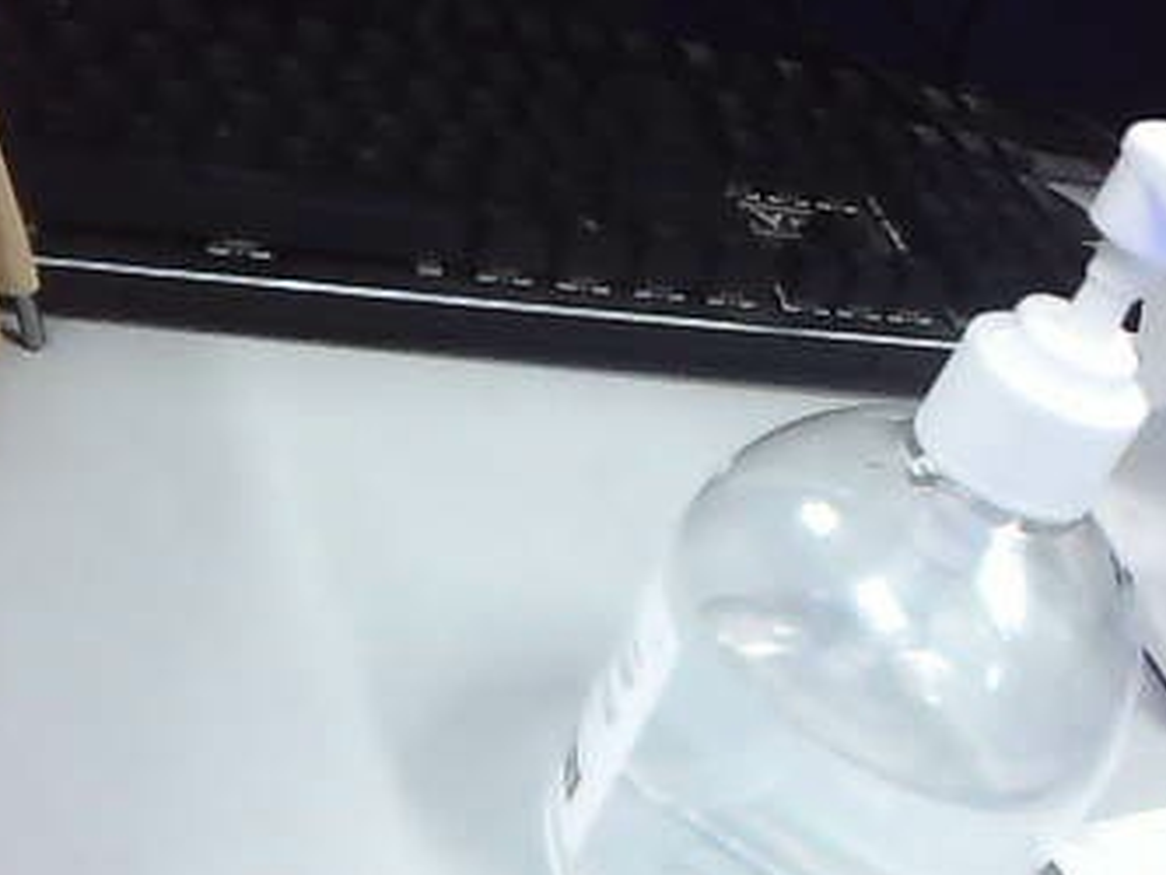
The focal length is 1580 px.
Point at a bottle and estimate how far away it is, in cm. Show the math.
Pixel: (852, 722)
Edges: (729, 463), (1135, 677)
Apparent span = √((1135 − 729)² + (677 − 463)²) = 459 px
True span ≈ 7.5 cm
Depth = focal length × true span ÷ apparent span = 1580 × 7.5 ÷ 459 = 25.8 cm
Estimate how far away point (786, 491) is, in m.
0.252
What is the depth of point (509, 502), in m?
0.384
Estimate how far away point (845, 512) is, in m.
0.247
